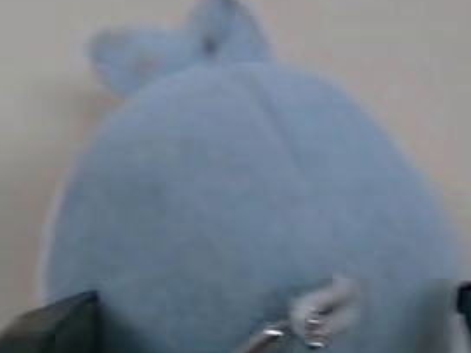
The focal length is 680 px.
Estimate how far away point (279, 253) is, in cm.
9.3
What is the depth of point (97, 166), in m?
0.108
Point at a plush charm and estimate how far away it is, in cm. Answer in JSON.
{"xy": [265, 251], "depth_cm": 9.4}
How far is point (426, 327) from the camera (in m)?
0.101
